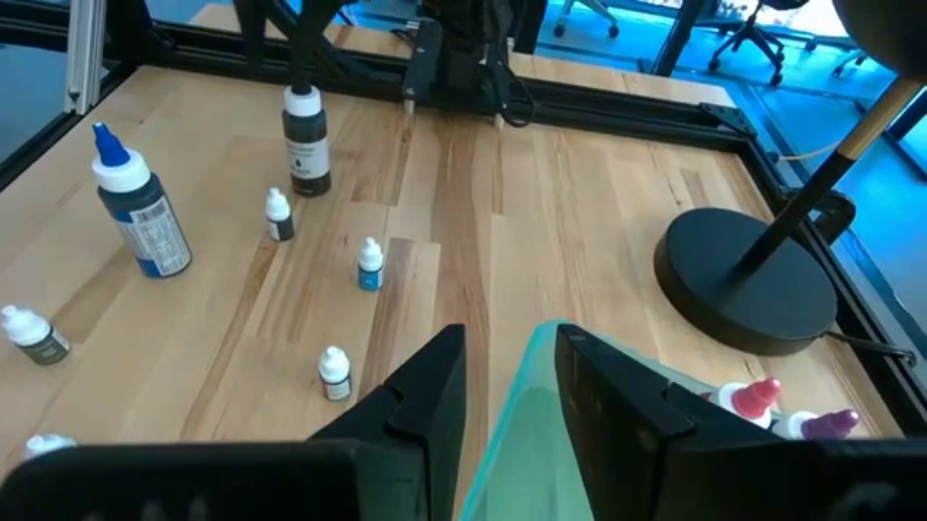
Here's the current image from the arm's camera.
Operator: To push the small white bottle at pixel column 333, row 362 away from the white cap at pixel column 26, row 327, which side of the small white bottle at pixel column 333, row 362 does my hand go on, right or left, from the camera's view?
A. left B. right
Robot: A
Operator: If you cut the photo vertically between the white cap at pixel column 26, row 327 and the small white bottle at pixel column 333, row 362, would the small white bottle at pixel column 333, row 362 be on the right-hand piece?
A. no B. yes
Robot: B
